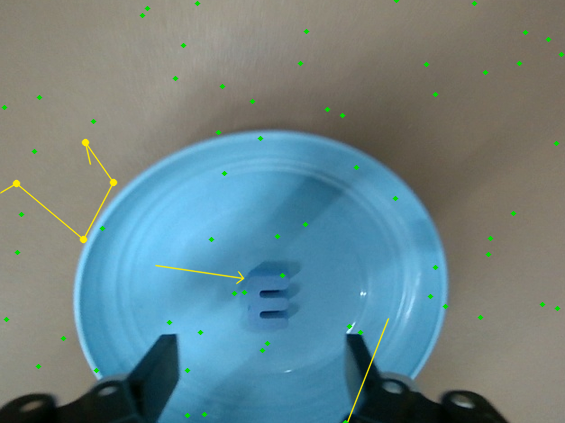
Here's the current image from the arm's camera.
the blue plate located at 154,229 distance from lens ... 18.2 cm.
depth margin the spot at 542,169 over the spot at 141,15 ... 4.1 cm.
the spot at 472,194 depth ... 20.4 cm.
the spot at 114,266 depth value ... 18.1 cm.
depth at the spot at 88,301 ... 17.7 cm.
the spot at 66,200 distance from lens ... 18.4 cm.
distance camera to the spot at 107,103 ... 17.2 cm.
